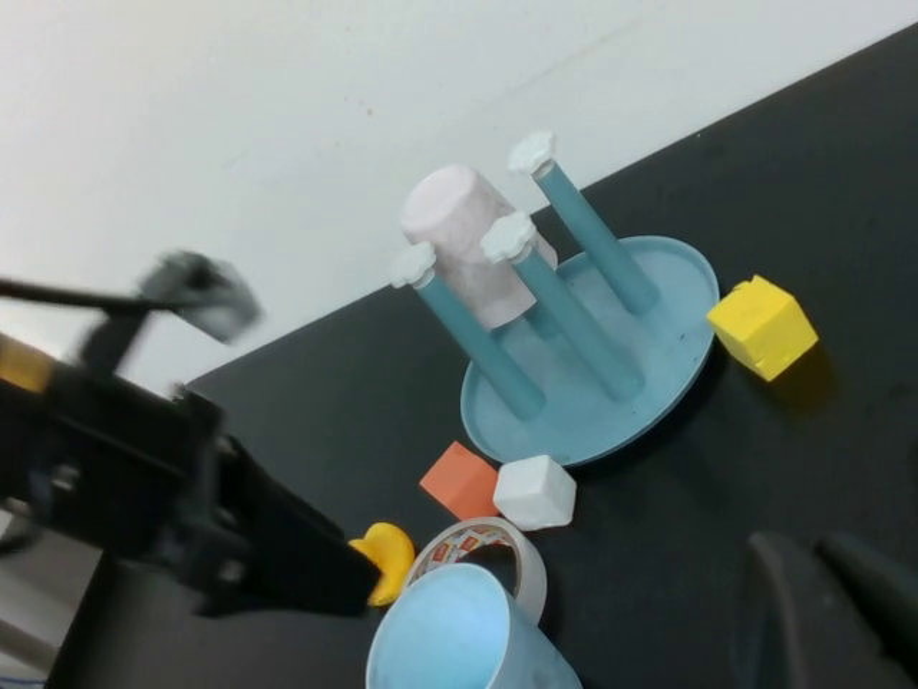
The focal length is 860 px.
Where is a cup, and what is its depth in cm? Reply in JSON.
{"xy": [459, 639], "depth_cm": 33.5}
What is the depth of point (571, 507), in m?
0.399
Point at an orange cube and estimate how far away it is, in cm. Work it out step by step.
Pixel: (459, 480)
Opposite edges: (437, 461), (498, 513)
Apparent size = sqrt((498 - 437)**2 + (513 - 461)**2) = 80 px
Physical size ~ 4.1 cm
Distance from the camera = focal length * physical size / apparent size = 860 * 4.1 / 80 = 44.1 cm
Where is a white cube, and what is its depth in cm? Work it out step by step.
Pixel: (534, 491)
Opposite edges: (494, 493), (575, 493)
Apparent size = 575 - 494 = 81 px
Physical size ~ 3.8 cm
Distance from the camera = focal length * physical size / apparent size = 860 * 3.8 / 81 = 40.3 cm
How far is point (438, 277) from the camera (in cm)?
41.2
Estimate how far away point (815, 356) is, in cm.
37.3
